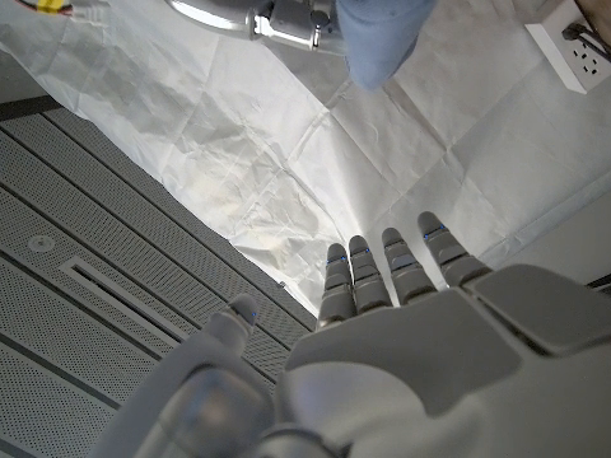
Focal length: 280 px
depth from camera for point <293, 177>
Tell me briefly.
Answer:
The camera is separated from point <293, 177> by 68.4 centimetres.
Say the depth of point <27, 149>. Tell me briefly.
Answer:
In camera coordinates, point <27, 149> has a depth of 134.2 centimetres.
Which is farther from the spot the photo was taken from, point <217, 111> or point <574, 78>? Tell me briefly.
Answer:
Between point <217, 111> and point <574, 78>, the one lying at greater depth is point <217, 111>.
What's the distance from my viewpoint to point <45, 288>? Tell me briefly.
Answer:
Point <45, 288> lies at roughly 110.6 centimetres from the camera.
How far away does point <542, 90> sit from the point where this was shot? Tell me briefly.
Answer:
Measured from the camera, point <542, 90> is 50.3 centimetres away.
Give an estimate of the distance between point <217, 111> and point <27, 149>. Tell me briefly.
Answer:
The straight-line distance between point <217, 111> and point <27, 149> is 121.7 centimetres.
is point <92, 32> further away than 30 centimetres from cam
Answer yes or no.
Answer:
Yes
